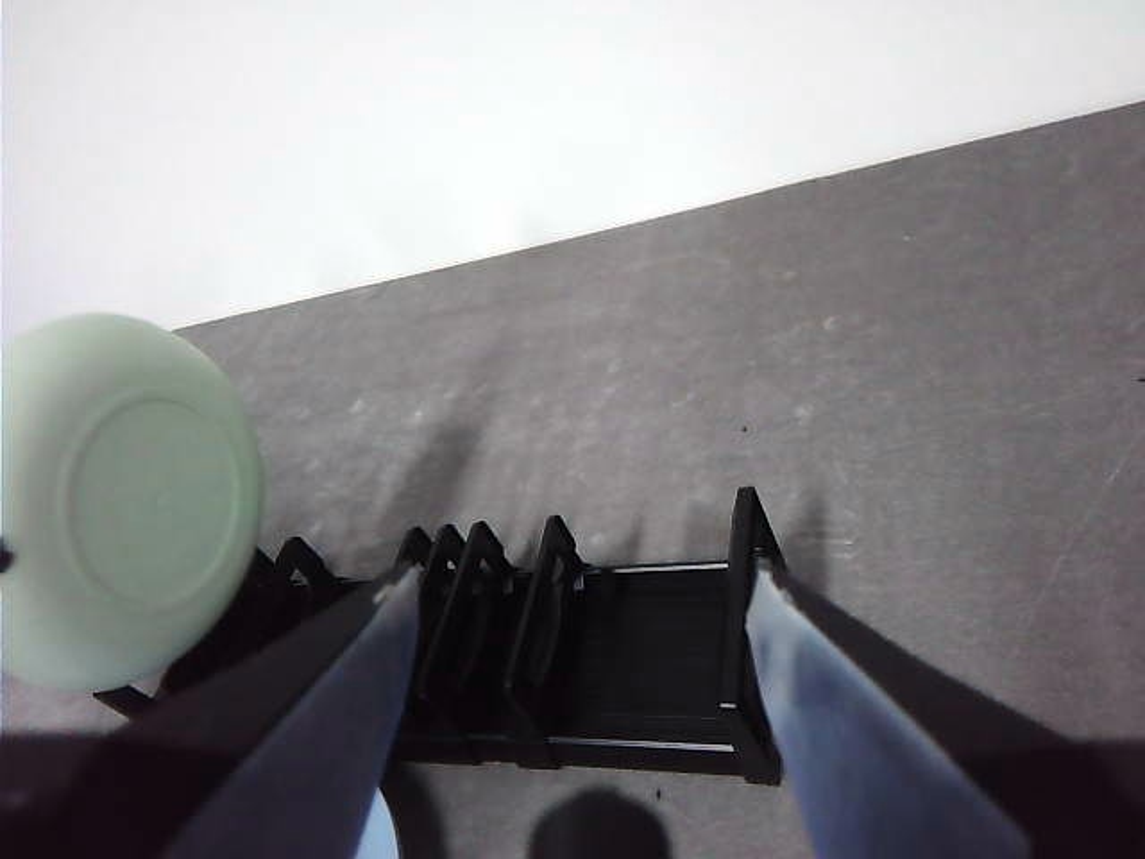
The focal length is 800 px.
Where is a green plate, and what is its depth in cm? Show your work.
Pixel: (124, 494)
Edges: (128, 683), (136, 318)
Size in the image = √((136 − 128)² + (683 − 318)²) = 365 px
True size ≈ 17.7 cm
Depth = focal length × true size ÷ size in the image = 800 × 17.7 ÷ 365 = 38.8 cm
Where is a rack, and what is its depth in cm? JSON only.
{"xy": [643, 663], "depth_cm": 44.7}
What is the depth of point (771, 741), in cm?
37.7
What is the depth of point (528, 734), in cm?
41.6
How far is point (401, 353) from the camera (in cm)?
78.2
